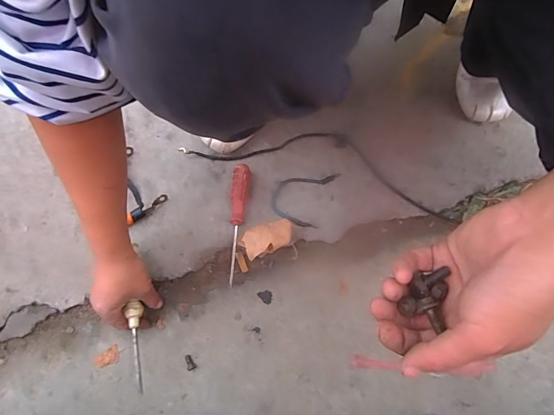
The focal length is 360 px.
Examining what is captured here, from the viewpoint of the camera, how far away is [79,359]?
1.718ft

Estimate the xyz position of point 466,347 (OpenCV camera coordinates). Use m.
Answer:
(0.107, 0.079, 0.203)

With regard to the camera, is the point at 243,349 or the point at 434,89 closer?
the point at 243,349

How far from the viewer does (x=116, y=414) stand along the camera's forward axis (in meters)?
0.49

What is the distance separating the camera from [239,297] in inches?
21.24

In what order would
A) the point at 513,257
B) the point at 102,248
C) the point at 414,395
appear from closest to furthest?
the point at 513,257
the point at 102,248
the point at 414,395

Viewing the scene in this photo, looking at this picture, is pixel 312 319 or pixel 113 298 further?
pixel 312 319

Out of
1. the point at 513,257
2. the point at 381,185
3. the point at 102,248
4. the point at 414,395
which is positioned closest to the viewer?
the point at 513,257

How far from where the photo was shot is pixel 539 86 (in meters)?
0.33

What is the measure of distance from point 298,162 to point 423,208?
205 mm

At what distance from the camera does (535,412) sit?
473mm

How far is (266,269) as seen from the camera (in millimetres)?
551

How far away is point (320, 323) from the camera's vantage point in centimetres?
52.5

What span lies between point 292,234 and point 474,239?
1.094 ft

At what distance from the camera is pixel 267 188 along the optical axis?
0.57 metres

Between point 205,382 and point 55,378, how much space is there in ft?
0.71

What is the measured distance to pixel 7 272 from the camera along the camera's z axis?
1.810 ft

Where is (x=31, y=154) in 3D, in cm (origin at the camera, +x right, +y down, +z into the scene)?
(-40.9, -8.9, 60.2)

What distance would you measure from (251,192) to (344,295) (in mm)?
211

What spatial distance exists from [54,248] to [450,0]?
630 millimetres

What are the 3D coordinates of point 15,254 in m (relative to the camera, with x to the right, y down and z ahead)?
(-0.405, 0.072, 0.559)

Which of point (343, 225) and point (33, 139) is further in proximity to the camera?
point (33, 139)

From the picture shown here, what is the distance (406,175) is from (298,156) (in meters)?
0.17
